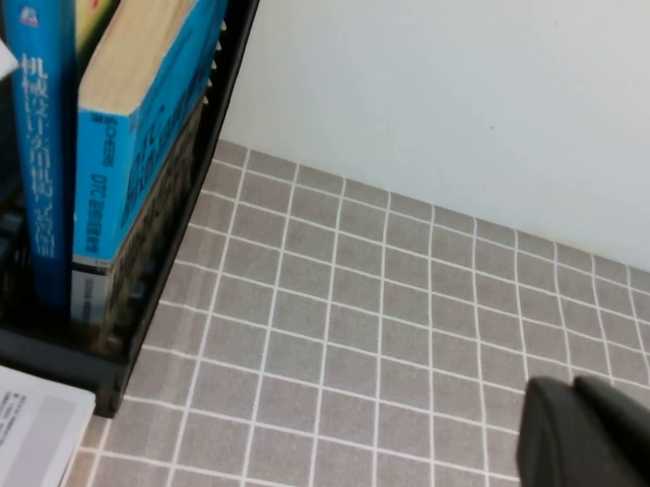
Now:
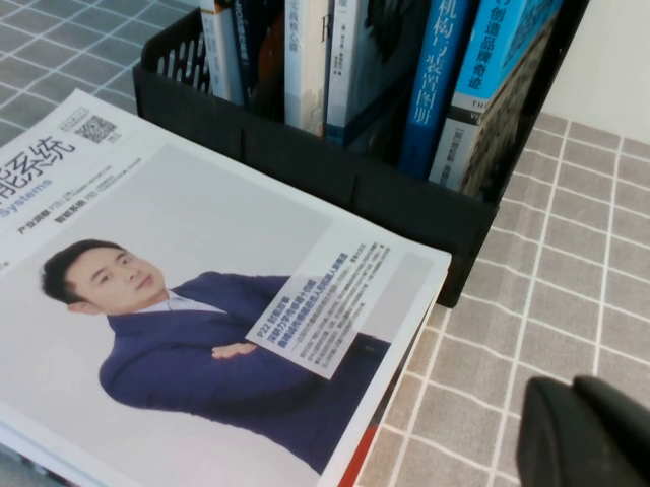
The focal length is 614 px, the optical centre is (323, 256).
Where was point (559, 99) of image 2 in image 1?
[238, 127]
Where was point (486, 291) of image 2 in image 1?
[150, 387]
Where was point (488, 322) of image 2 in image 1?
[148, 426]
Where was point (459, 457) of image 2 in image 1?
out of view
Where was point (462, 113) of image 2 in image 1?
[87, 268]
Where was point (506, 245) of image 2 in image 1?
[174, 322]
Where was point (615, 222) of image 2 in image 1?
[283, 271]
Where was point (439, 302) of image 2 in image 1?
[97, 415]
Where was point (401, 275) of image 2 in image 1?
[38, 430]
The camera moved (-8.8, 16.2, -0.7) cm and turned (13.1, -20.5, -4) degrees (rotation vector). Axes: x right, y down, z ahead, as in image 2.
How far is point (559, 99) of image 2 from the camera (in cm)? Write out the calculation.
Match in image 1: (238, 127)
Lens distortion: small
With the camera's turn undone = (238, 127) rotated by (-13.1, 20.5, 4) degrees = (465, 272)
Parallax in y = 272 - 99 = 173 px
Pixels from centre = 272 - 256 = 16 px
Depth = (focal length * move down - pixels from centre * move ahead) / parallax = (614 * 16.2 - 16 * (-0.7)) / 173 = (9946.8 - (-11.2)) / 173 = 9958 / 173 = 57.6 cm
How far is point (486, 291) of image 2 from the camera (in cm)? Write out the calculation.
Match in image 1: (150, 387)
Lens distortion: small
With the camera's turn undone = (150, 387) rotated by (-13.1, 20.5, 4) degrees = (356, 531)
Parallax in y = 531 - 291 = 240 px
Pixels from centre = 531 - 256 = 275 px
Depth = (focal length * move down - pixels from centre * move ahead) / parallax = (614 * 16.2 - 275 * (-0.7)) / 240 = (9946.8 - (-192.5)) / 240 = 10139.3 / 240 = 42.2 cm
